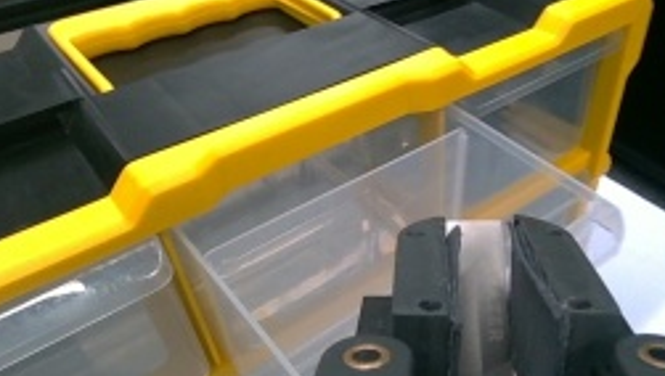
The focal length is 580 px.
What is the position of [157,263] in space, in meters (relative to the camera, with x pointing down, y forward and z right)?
(0.024, 0.185, -0.053)

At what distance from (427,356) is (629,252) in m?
0.550

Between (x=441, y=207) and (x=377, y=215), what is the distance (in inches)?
1.45

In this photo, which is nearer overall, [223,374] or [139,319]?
[139,319]

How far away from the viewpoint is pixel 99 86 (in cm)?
23.2

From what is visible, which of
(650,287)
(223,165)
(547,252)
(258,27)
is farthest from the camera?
(650,287)

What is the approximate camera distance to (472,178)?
240 millimetres

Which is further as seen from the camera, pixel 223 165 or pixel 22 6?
pixel 22 6

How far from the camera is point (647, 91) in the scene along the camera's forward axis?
3.841 feet

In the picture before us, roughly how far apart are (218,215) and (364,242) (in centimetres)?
5.7

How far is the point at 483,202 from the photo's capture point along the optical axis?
24.0cm

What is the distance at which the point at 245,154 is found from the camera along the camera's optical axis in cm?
19.4

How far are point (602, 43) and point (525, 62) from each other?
6.1 centimetres

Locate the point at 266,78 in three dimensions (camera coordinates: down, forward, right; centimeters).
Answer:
(-4.0, 22.4, -2.3)

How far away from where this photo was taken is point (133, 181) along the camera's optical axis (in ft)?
0.595

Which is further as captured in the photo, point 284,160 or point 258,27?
point 258,27

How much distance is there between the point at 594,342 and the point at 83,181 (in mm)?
171

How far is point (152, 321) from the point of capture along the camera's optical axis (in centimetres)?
21.2

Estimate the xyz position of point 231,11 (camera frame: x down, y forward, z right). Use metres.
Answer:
(-0.087, 0.305, -0.048)

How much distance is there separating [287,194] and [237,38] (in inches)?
4.05

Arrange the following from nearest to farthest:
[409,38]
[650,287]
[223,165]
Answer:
[223,165] → [409,38] → [650,287]

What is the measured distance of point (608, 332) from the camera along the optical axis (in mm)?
71

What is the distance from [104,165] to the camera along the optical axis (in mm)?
196
